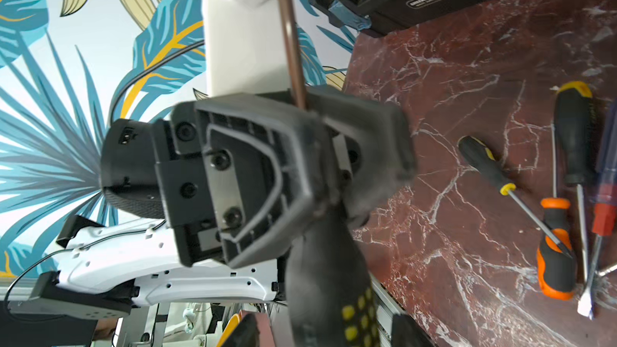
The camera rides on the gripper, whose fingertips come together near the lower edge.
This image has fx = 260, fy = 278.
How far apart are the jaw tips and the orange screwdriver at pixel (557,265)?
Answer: about 22.9 cm
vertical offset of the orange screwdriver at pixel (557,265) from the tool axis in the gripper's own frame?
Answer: 6.8 cm down
